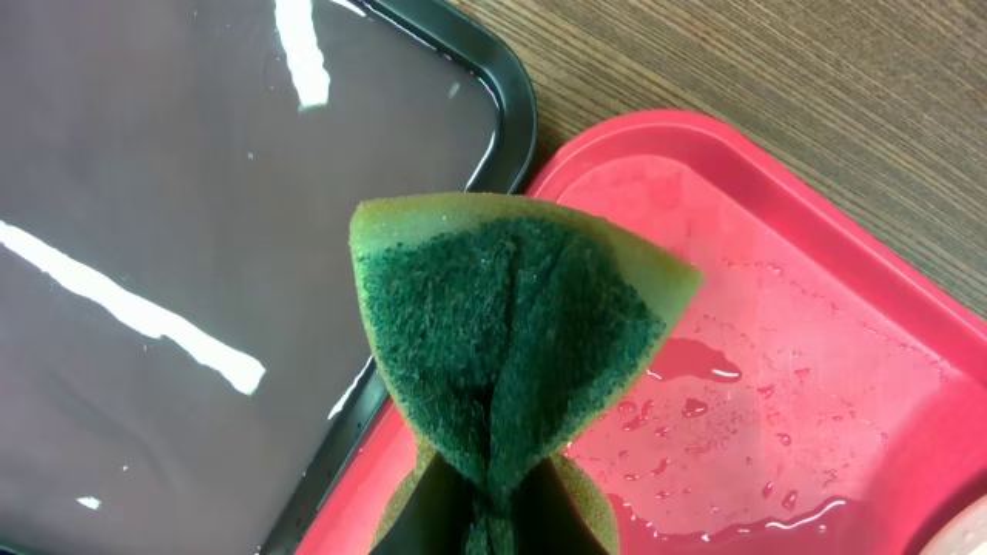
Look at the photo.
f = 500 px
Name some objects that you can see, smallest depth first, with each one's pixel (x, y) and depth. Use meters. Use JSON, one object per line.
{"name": "black tray", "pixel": [454, 36], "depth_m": 0.154}
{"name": "red plastic tray", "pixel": [818, 393], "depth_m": 0.203}

